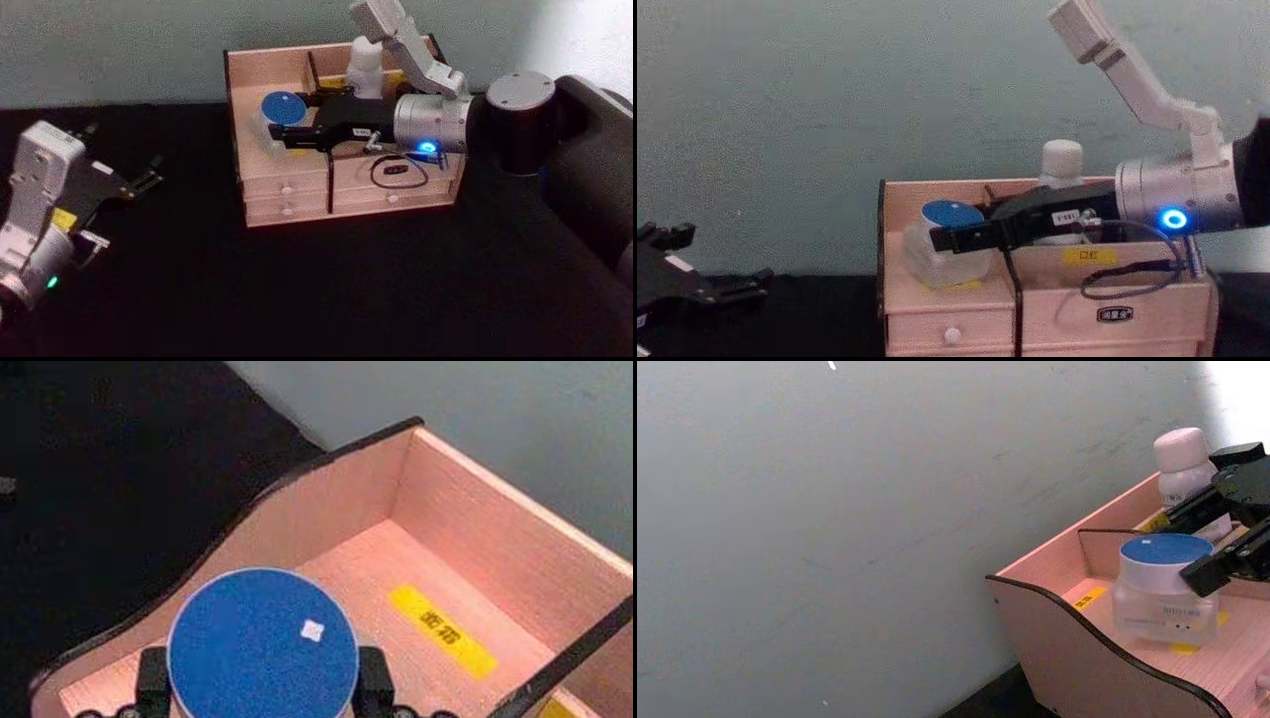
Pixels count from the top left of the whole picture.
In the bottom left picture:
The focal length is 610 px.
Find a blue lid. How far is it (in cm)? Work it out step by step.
Location: (260, 656)
Edge pixels: (167, 658), (358, 658)
Apparent size = 358 − 167 = 191 px
Actual size ≈ 4.7 cm
Depth = focal length × actual size ÷ apparent size = 610 × 4.7 ÷ 191 = 15.0 cm
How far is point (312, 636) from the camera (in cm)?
15.1
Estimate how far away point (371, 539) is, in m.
0.29
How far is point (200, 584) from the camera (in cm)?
23.8
